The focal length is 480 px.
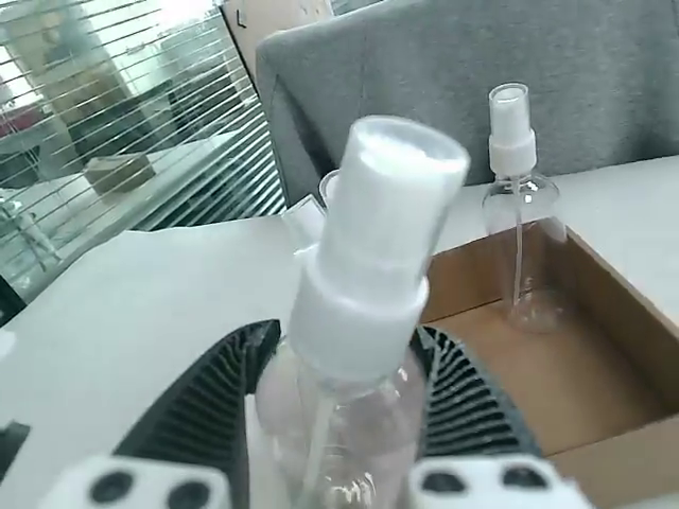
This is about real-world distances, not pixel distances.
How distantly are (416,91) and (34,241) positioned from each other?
0.584 meters

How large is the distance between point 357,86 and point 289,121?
106 mm

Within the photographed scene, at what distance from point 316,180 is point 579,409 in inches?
16.33

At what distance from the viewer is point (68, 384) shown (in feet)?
1.468

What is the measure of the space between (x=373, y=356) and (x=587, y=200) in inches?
14.33

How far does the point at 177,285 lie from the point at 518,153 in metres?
0.422

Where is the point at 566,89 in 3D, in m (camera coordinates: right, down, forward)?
(0.179, -0.136, 0.394)

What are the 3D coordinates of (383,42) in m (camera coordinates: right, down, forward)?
(0.033, -0.194, 0.439)

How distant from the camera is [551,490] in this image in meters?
0.073

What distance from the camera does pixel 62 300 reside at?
62.7 centimetres

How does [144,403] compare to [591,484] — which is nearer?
[591,484]

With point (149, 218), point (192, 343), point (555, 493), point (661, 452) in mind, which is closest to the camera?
point (555, 493)

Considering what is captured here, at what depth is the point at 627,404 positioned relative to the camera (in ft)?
0.807

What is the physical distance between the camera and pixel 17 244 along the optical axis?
672mm

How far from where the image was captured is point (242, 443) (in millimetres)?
91

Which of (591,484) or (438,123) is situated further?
(438,123)

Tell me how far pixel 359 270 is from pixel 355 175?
1.8 centimetres

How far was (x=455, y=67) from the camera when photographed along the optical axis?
1.393 ft

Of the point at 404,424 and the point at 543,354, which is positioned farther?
the point at 543,354

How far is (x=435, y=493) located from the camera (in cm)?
7.1

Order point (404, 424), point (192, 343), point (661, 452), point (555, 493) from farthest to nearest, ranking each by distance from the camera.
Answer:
point (192, 343) > point (661, 452) > point (404, 424) > point (555, 493)

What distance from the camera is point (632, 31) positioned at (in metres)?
0.351

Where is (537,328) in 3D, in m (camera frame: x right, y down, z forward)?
(0.120, 0.046, 0.304)
